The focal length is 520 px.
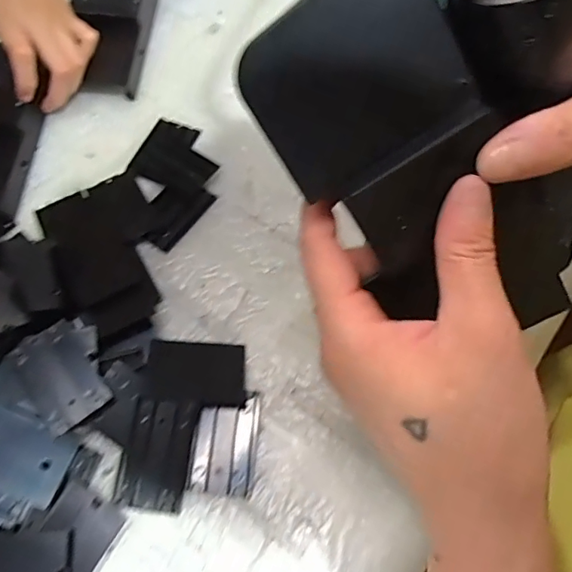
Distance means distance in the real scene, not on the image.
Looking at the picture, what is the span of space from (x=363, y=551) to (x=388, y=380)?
0.433ft

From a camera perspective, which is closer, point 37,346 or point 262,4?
point 37,346

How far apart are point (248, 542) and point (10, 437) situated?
134mm

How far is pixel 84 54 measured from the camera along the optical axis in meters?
0.37

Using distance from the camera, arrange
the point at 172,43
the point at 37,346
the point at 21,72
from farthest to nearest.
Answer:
1. the point at 172,43
2. the point at 21,72
3. the point at 37,346

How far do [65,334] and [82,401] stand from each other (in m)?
0.04

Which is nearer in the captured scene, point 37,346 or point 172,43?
point 37,346

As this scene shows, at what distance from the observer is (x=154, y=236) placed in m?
0.34

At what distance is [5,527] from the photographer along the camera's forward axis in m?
0.26

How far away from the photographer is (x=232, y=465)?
0.936 feet

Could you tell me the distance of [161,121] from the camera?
0.38 meters

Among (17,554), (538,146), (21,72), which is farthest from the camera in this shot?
(21,72)

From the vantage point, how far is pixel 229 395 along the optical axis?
0.977 feet

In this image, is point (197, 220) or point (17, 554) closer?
point (17, 554)

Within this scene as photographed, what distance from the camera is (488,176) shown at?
0.18m

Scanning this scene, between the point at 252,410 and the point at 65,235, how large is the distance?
168mm

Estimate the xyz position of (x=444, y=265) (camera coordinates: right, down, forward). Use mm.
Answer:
(55, -7, 182)

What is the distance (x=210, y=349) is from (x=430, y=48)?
200 millimetres

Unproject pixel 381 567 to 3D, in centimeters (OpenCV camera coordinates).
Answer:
(4.6, 13.6, 26.3)

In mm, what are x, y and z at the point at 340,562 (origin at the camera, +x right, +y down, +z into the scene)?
(26, 134, 265)

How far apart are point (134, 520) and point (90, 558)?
26mm

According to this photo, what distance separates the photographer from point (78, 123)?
384 mm

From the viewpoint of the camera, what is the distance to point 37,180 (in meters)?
0.36
